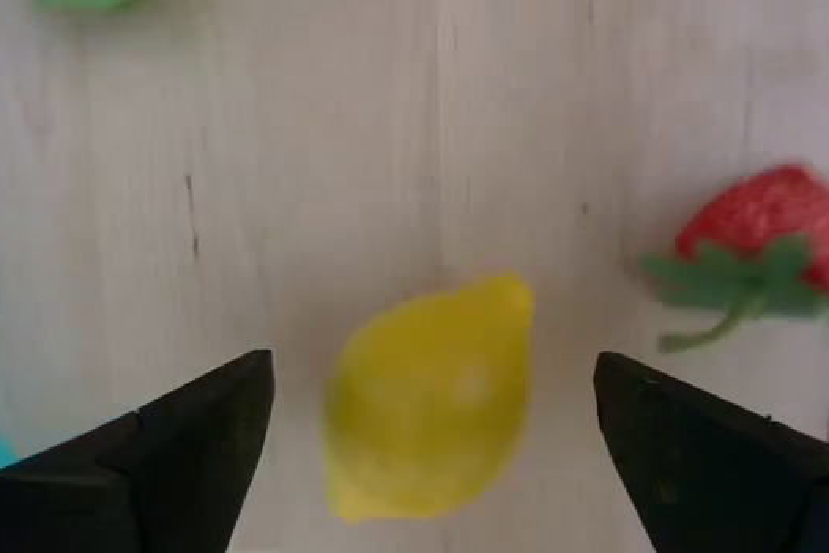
- Need to move the gripper toward the red strawberry near column 763, row 251 — which way sideways should it go?
- Right.
- Someone wants to drag the yellow lemon near column 429, row 393 to the red strawberry near column 763, row 251. Do they drag it right or left in the picture?
- Right.
- in the photo, does the red strawberry near column 763, row 251 have to go down or up to get to the yellow lemon near column 429, row 393?
- Down.
